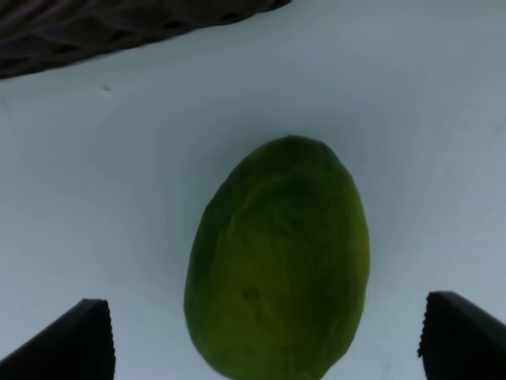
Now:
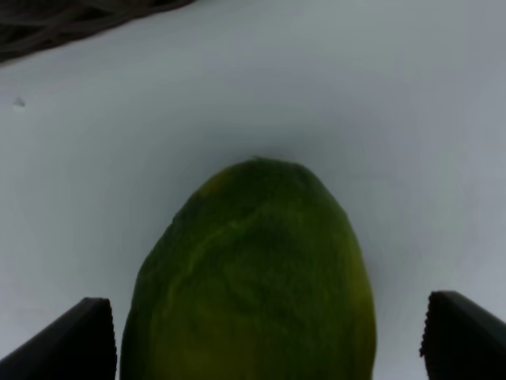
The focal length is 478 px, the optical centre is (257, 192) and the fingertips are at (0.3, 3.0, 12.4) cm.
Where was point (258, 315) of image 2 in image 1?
[290, 238]
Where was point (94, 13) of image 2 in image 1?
[173, 24]
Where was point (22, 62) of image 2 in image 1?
[110, 58]
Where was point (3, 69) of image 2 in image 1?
[93, 61]
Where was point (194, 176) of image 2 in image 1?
[237, 151]
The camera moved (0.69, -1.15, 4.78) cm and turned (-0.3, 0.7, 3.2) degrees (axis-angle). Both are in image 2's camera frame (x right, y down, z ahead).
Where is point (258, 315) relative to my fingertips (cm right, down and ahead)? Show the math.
Match in image 1: (290, 238)
Lens distortion: small
Without the rotation = (290, 238) rotated by (0.3, -0.7, -3.2) degrees = (287, 234)
Parallax in y = 234 − 315 = -81 px
Pixels from centre = 234 − 192 = 42 px
Depth = (focal length × move down − pixels from centre × move ahead) / parallax = (478 × (-1.15) − 42 × 4.78) / (-81) = (-549.7 − 200.76) / (-81) = -750.46 / (-81) = 9.3 cm
Right of the camera = (x − centre x) × depth / focal length = (258 − 257) × 9.3 / 478 = 0.0 cm
Down from the camera = (y − centre y) × depth / focal length = (315 − 192) × 9.3 / 478 = 2.4 cm
From the fingertips = (right, down, depth) − fingertips = (0.0, 2.4, 9.3) − (0.3, 3.0, 12.4) = (-0.3, -0.6, -3.1) cm
Between the fingers? no
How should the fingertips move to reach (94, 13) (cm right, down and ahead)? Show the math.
Match in image 1: (173, 24)
Lens distortion: small
Without the rotation = (173, 24) rotated by (0.3, -0.7, -3.2) degrees = (157, 26)
Parallax in x = 157 − 94 = 63 px
Pixels from centre = 157 − 257 = -100 px
Depth = (focal length × move right − pixels from centre × move ahead) / parallax = (478 × 0.69 − (-100) × 4.78) / 63 = (329.82 − (-478)) / 63 = 807.82 / 63 = 12.8 cm
Right of the camera = (x − centre x) × depth / focal length = (94 − 257) × 12.8 / 478 = -4.4 cm
Down from the camera = (y − centre y) × depth / focal length = (13 − 192) × 12.8 / 478 = -4.8 cm
From the fingertips = (right, down, depth) − fingertips = (-4.4, -4.8, 12.8) − (0.3, 3.0, 12.4) = (-4.7, -7.8, 0.4) cm
Between the fingers? no
